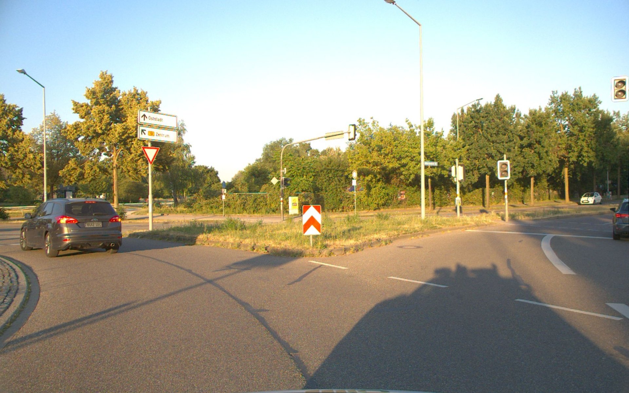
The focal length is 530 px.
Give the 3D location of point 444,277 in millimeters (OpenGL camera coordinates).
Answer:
(2338, -1505, -9892)

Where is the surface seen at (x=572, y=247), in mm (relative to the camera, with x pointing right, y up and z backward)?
(7329, -1488, -15311)

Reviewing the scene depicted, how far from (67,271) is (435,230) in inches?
561

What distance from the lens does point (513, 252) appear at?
14.0 meters

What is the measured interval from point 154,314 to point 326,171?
41.6 m

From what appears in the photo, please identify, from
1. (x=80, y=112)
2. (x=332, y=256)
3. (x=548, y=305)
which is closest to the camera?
(x=548, y=305)

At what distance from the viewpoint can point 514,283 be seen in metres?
9.13

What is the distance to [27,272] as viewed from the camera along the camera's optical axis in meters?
10.6

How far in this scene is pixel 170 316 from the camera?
6.73m

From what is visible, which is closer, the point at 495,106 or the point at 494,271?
the point at 494,271

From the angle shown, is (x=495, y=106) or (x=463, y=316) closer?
(x=463, y=316)

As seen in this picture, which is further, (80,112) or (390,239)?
(80,112)

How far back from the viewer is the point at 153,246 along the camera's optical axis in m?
16.6

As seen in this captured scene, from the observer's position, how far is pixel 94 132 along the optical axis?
122ft

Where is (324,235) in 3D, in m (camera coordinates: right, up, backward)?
(0.15, -1.26, -16.71)

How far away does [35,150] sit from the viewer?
47890 mm

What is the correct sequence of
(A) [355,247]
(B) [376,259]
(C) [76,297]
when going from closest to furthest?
(C) [76,297] < (B) [376,259] < (A) [355,247]

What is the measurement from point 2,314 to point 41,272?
444 centimetres

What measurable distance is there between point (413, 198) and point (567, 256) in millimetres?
42044

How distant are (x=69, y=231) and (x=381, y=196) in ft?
128

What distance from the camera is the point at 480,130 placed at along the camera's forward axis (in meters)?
54.3

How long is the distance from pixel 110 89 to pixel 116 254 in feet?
95.7

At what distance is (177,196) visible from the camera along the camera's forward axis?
6869cm
